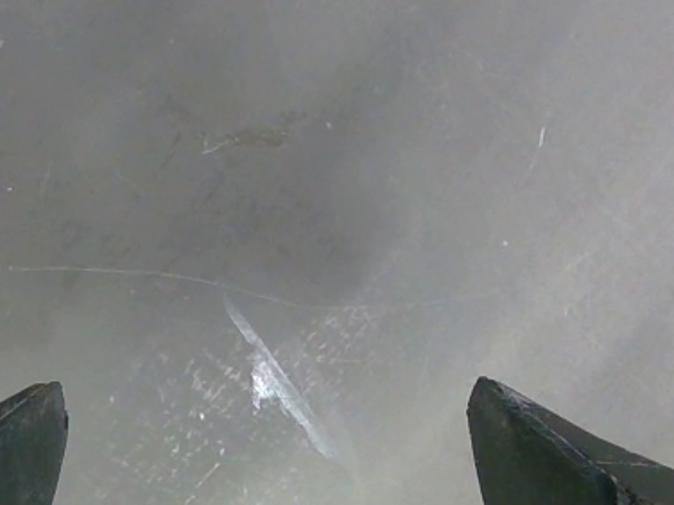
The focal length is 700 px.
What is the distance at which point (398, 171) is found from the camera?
177 millimetres

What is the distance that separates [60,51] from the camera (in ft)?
0.471

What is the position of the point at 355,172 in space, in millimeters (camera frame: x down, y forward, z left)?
(-19, 173, -4)

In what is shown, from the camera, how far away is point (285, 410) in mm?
183

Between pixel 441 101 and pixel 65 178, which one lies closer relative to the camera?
pixel 65 178

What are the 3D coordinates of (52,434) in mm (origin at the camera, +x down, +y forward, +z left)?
(37, 135, 58)

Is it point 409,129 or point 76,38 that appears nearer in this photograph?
point 76,38

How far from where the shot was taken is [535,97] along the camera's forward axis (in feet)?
0.605

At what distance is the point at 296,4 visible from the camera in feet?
0.519

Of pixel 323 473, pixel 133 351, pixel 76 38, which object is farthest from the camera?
pixel 323 473

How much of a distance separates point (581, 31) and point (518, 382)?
0.312ft

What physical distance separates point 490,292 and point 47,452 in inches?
4.76

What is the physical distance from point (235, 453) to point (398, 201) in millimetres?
78

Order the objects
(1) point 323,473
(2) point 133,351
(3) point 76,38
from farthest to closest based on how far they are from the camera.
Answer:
1. (1) point 323,473
2. (2) point 133,351
3. (3) point 76,38

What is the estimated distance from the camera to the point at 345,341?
0.184 m

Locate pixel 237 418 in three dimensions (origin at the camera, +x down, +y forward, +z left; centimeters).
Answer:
(4.3, 17.9, 2.6)

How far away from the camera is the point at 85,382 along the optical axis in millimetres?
162

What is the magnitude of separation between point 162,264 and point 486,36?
94mm

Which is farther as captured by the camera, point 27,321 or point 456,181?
point 456,181

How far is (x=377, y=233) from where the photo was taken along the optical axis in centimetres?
17.9

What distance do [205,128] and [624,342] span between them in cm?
14.0

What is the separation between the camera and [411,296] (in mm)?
187

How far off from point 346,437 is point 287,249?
5.8 cm
